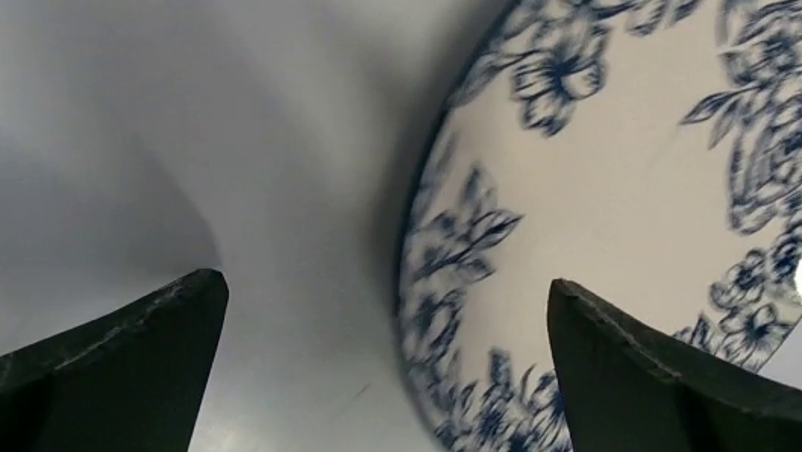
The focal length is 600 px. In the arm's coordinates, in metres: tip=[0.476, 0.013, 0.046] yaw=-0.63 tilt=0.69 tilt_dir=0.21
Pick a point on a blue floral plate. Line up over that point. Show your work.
Blue floral plate: at (660, 137)
Where the gripper would land: (342, 251)
Error right in the image ≈ 0.118 m
Error up in the image ≈ 0.022 m
Image right, in the arm's axes = (cos(yaw), sin(yaw)) = (cos(-0.63), sin(-0.63)) = (0.808, -0.589)
Image up, in the arm's axes = (-sin(yaw), cos(yaw)) = (0.589, 0.808)
Move = error right * image right + error up * image up = 0.118 * (0.808, -0.589) + 0.022 * (0.589, 0.808) = (0.108, -0.052) m
Goal = tip + move = (0.476, 0.013) + (0.108, -0.052) = (0.584, -0.039) m
Distance to move = sqrt(0.108^2 + (-0.052)^2) = 0.120 m
Lined up already (within 0.02 m)? 0.120 >= 0.02, so no
